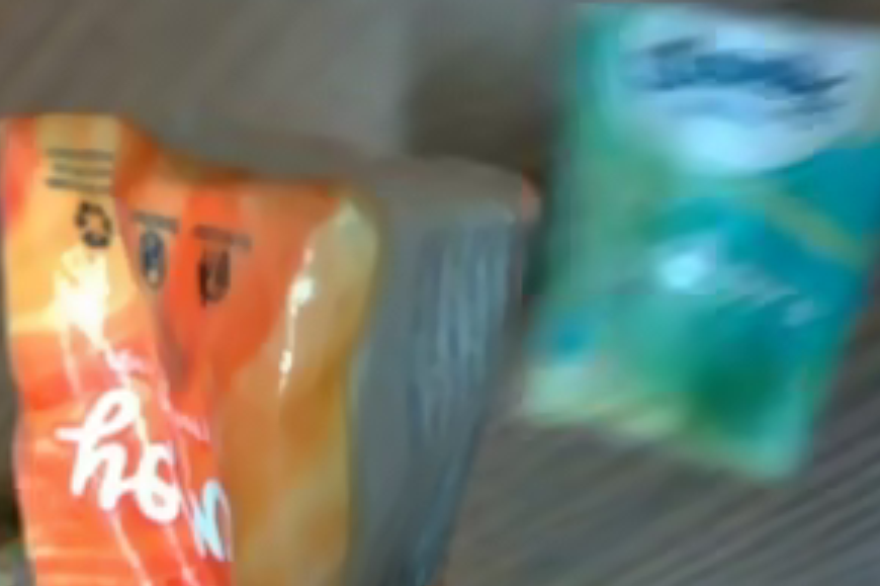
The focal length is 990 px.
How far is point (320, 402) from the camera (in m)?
0.071
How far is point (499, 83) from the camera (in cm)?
18.8
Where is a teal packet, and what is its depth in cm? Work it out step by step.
Pixel: (741, 116)
Endpoints: (695, 458), (756, 16)
Size in pixels = sqrt((756 - 695)**2 + (458 - 16)**2) = 446 px
True size ~ 7.2 cm
Depth = focal length * true size / size in pixels = 990 * 7.2 / 446 = 16.0 cm
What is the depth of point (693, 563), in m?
0.206
